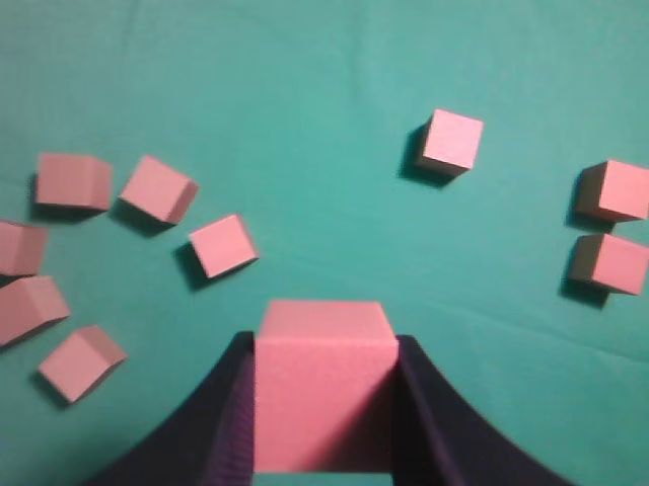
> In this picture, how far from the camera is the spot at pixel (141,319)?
12.6 inches
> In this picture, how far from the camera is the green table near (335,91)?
13.0 inches
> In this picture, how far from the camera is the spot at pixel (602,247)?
11.8 inches
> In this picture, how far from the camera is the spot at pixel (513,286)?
12.9 inches
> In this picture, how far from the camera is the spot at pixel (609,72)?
13.2 inches
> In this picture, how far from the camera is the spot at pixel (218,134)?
12.9 inches
